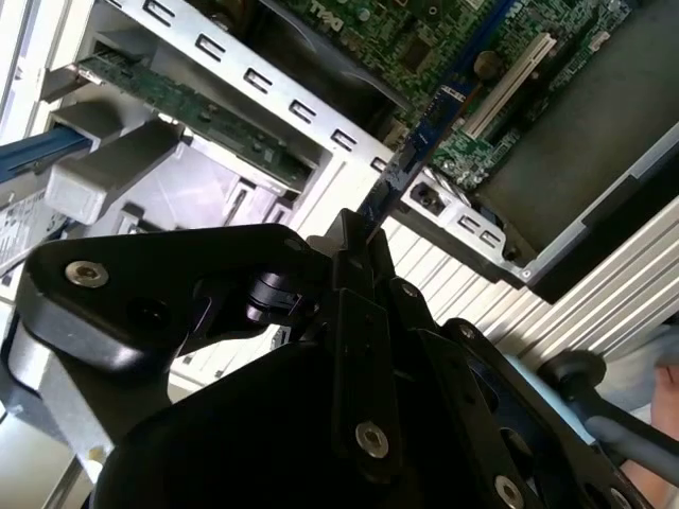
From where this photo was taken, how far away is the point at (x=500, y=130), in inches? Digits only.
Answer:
13.4
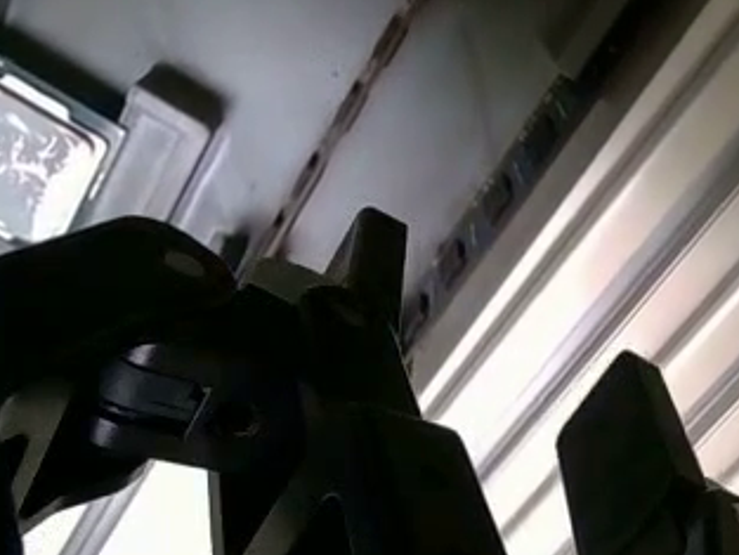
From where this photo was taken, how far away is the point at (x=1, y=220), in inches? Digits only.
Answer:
8.1
